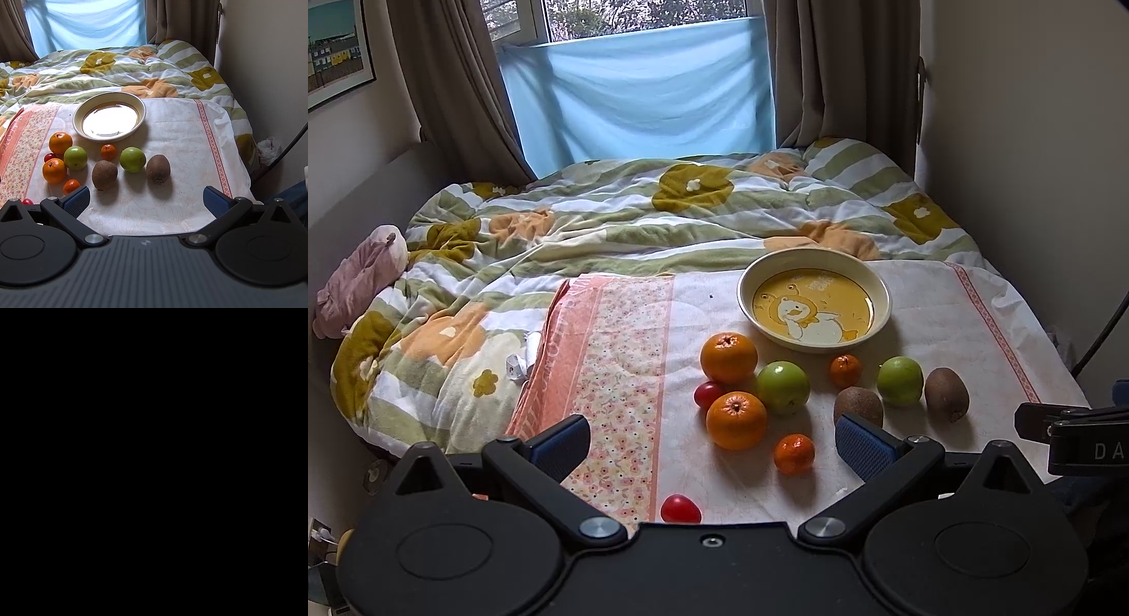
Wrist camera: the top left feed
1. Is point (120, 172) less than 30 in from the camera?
yes
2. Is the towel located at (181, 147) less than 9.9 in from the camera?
no
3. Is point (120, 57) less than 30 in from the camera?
no
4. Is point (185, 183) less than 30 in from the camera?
yes
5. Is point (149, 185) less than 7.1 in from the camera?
no
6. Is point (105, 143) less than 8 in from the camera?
no
